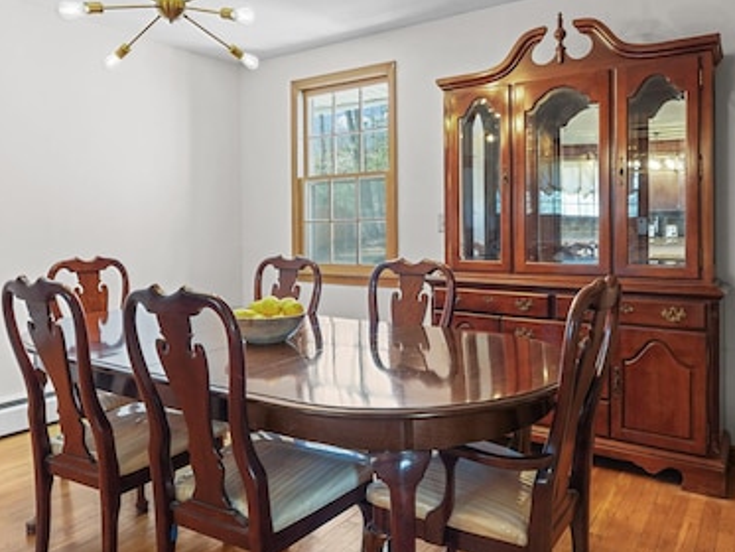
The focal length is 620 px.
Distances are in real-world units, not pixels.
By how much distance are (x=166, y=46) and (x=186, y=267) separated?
1.64 m

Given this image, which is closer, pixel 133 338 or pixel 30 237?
pixel 133 338

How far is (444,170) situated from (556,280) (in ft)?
3.29

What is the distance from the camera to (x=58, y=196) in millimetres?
3847

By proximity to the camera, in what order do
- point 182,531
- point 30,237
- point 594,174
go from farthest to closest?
point 30,237 > point 594,174 > point 182,531

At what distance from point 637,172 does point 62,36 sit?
3.47 m

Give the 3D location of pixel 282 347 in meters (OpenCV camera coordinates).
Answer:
(-0.31, 0.26, 2.28)

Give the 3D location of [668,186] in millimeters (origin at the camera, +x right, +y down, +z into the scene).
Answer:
(1412, -427, 2901)

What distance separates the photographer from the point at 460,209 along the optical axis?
3489 mm

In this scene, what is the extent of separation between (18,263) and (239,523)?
2.71 metres

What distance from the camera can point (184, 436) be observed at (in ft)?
7.30

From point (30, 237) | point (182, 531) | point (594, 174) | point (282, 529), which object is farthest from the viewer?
point (30, 237)

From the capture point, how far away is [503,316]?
10.7 ft

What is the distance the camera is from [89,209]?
402 cm

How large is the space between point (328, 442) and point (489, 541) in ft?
1.65

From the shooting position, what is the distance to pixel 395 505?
1.60 metres

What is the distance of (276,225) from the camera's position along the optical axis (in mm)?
4926

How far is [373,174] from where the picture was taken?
4386mm

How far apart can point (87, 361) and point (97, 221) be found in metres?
2.40

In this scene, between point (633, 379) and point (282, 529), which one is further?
point (633, 379)

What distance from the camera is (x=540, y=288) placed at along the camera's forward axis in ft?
10.3

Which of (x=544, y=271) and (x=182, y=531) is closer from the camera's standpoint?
(x=182, y=531)

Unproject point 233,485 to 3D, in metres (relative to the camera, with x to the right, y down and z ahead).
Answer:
(-0.39, 0.60, 1.83)
